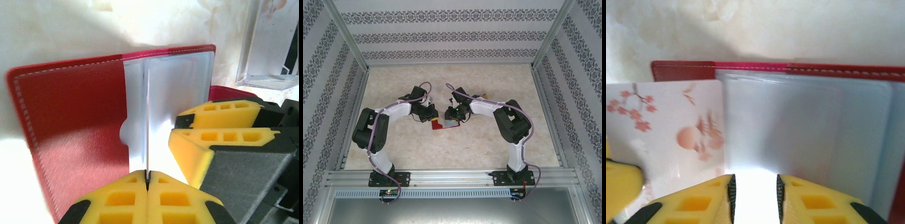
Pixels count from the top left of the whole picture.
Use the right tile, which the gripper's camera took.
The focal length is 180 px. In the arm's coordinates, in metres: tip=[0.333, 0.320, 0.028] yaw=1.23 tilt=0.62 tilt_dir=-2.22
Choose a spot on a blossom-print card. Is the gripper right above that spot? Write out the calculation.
Blossom-print card: at (667, 126)
Spot straight below the gripper: (767, 173)
Offset right in the picture ≈ -0.041 m
Offset up in the picture ≈ 0.029 m
Picture right, in the arm's axes = (cos(yaw), sin(yaw)) = (cos(1.23), sin(1.23)) = (0.334, 0.942)
Picture up, in the arm's axes = (-sin(yaw), cos(yaw)) = (-0.942, 0.334)
Move = offset right × picture right + offset up × picture up = -0.041 × (0.334, 0.942) + 0.029 × (-0.942, 0.334) = (-0.041, -0.029) m
New position = tip + move = (0.333, 0.320) + (-0.041, -0.029) = (0.292, 0.291) m
Length of the move = √((-0.041)² + (-0.029)²) = 0.050 m
Lined up (within 0.02 m)? 0.050 ≥ 0.02, so no
